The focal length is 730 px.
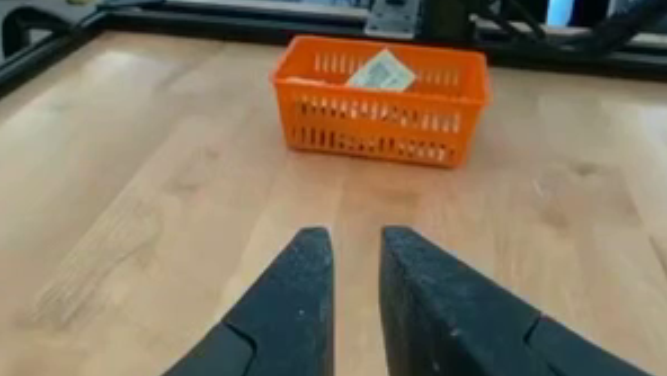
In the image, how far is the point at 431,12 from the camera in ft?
2.223

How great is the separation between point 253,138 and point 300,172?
0.063 meters

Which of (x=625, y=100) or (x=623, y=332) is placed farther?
(x=625, y=100)

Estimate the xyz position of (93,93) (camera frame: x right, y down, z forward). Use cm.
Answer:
(-20.5, -8.1, 60.5)

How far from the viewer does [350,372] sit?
33.6cm

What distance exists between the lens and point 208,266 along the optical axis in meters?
0.400

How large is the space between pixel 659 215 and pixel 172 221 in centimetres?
30.7

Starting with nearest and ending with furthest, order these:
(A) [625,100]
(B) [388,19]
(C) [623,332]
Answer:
1. (C) [623,332]
2. (A) [625,100]
3. (B) [388,19]

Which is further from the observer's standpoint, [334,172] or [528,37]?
[528,37]

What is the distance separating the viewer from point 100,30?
2.454ft

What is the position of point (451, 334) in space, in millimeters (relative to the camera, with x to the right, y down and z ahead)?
(12, 14, 75)

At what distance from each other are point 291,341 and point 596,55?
70.4 cm

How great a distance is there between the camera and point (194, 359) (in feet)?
0.222

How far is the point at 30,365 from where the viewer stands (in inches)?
12.71

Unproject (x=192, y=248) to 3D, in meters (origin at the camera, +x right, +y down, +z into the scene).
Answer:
(-0.080, 0.034, 0.415)

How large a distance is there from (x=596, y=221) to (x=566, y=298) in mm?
93

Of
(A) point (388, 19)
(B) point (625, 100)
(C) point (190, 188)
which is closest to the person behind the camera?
(C) point (190, 188)

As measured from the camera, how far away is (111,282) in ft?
1.252

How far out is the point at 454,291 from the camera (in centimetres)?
8.4

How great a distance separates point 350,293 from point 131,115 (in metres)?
0.271

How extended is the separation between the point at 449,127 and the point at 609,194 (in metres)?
0.115

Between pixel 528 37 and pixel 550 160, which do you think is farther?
pixel 528 37

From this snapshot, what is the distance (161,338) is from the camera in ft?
1.135
